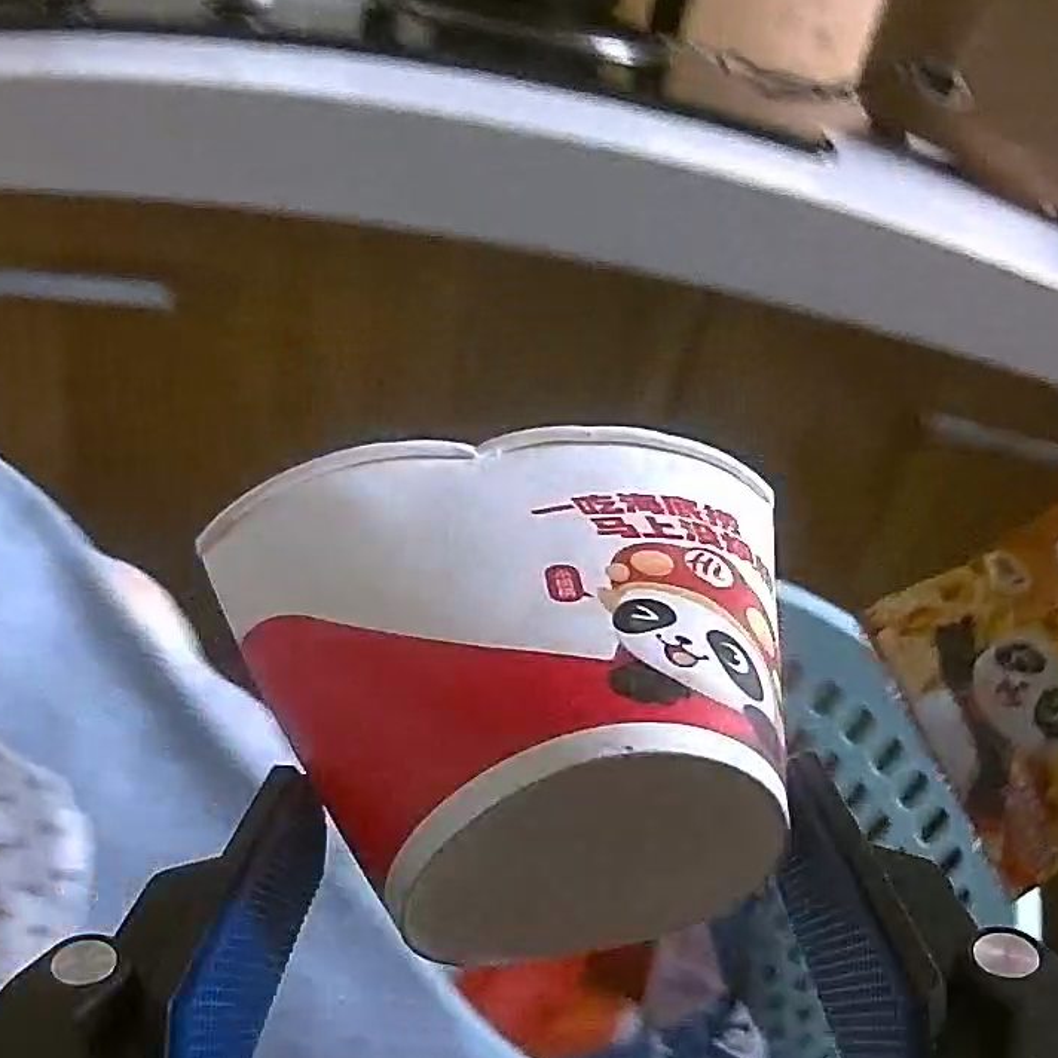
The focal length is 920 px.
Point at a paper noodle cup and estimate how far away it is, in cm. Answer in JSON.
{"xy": [537, 678], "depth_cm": 9.9}
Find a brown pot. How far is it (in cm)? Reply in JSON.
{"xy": [1042, 31], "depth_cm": 46.7}
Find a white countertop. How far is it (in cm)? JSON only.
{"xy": [254, 121], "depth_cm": 30.1}
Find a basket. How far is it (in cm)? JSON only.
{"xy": [893, 774], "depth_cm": 38.9}
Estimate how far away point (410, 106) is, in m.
0.305
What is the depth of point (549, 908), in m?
0.105
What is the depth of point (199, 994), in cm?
7.3
